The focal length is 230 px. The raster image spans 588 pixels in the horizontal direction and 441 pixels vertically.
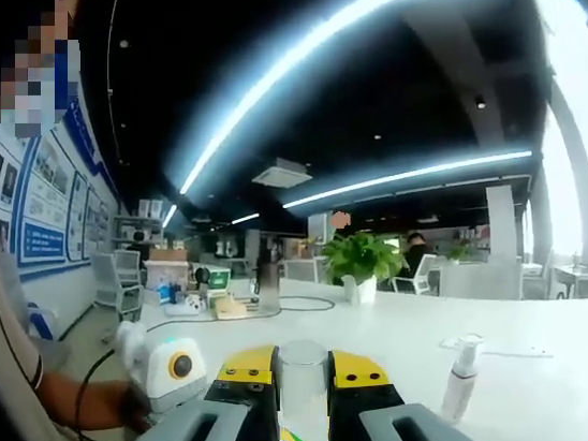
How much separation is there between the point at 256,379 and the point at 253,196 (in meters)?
5.563

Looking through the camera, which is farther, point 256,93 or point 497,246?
point 497,246

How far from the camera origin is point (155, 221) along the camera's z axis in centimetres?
439.1

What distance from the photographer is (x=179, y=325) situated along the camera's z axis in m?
0.562

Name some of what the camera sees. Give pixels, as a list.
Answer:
- clear cover [303,390]

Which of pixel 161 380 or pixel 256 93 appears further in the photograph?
pixel 256 93

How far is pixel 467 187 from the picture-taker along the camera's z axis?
4.369 metres

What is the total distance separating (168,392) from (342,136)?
341.0 cm

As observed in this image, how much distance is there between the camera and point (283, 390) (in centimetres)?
8.3

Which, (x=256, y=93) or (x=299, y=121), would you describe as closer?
(x=256, y=93)

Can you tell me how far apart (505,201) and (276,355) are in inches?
242.45

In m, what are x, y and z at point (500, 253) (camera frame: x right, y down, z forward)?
(4.691, 0.632, 3.579)

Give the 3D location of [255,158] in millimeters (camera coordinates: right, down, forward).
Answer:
(-679, -1105, 3909)

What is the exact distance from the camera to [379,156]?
351.1 centimetres

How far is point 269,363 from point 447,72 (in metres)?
2.718

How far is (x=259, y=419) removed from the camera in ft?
0.155

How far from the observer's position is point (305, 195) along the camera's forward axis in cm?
534.5

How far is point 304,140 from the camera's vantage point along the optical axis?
3.323 metres
